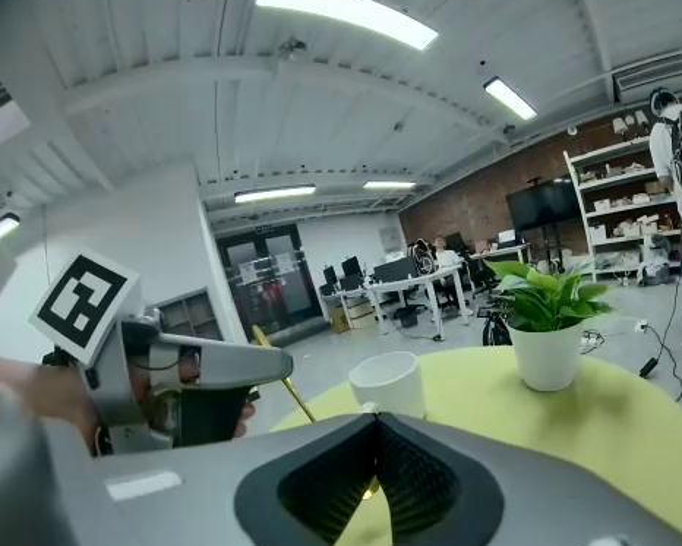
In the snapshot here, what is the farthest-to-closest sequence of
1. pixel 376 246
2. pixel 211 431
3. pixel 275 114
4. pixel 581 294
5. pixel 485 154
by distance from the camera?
pixel 376 246 → pixel 485 154 → pixel 275 114 → pixel 581 294 → pixel 211 431

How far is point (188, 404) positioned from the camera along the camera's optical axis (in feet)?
0.439

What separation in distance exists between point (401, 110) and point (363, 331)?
11.069 feet

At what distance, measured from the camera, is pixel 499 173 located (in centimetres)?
348.4

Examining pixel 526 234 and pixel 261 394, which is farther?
pixel 526 234

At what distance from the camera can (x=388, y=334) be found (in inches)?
122.31

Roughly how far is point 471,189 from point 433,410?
197.82 inches

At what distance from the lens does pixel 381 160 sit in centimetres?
387.9

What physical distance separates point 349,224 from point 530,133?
163.50 inches

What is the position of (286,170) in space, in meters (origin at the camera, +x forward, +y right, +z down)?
(3.497, -0.902, -1.651)

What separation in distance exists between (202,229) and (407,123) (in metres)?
3.012

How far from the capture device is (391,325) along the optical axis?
3.475 m

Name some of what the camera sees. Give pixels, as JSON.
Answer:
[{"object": "cup", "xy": [388, 379]}, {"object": "spoon", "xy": [283, 379]}]

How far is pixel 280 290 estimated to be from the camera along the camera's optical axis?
465.9cm

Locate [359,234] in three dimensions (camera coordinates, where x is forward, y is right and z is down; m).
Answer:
(5.329, 0.428, -0.921)

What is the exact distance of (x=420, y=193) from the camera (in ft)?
16.836

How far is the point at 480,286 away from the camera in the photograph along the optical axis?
357.3 cm

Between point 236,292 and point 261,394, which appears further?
point 236,292
